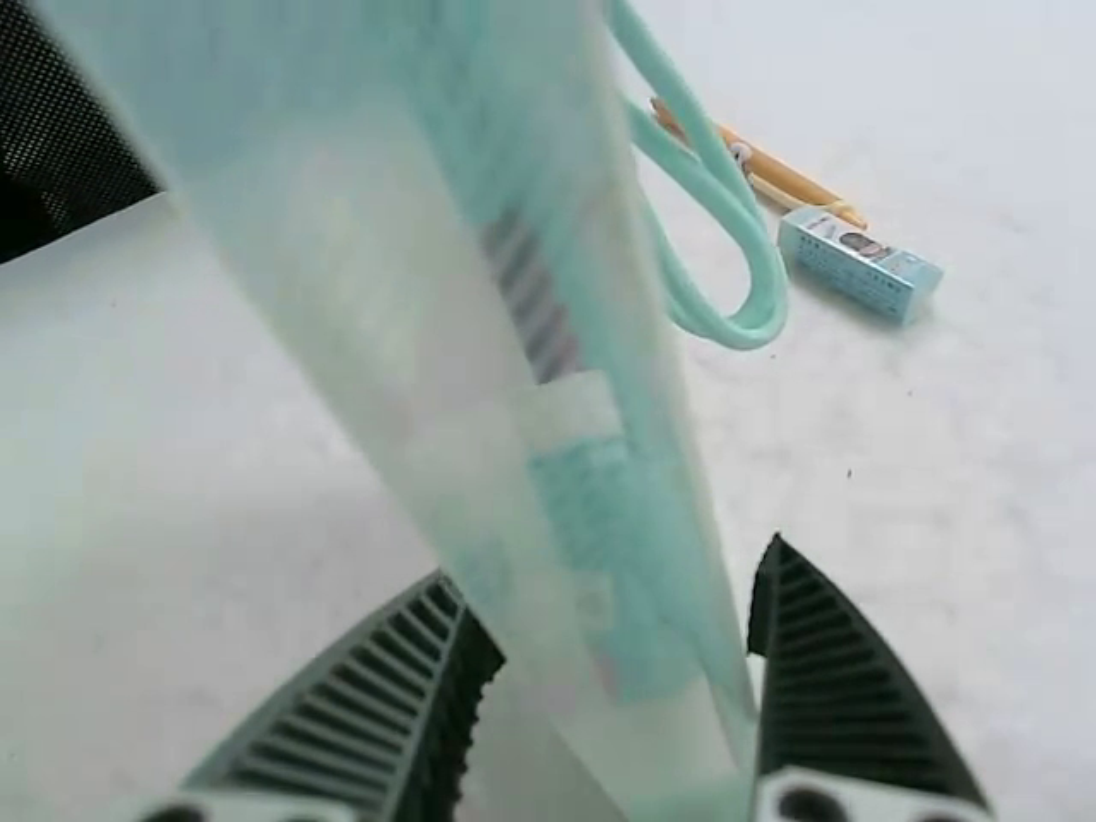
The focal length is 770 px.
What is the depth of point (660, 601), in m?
0.10
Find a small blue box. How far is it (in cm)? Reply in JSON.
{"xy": [884, 278], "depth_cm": 23.3}
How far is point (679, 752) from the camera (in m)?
0.11
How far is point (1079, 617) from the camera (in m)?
0.17
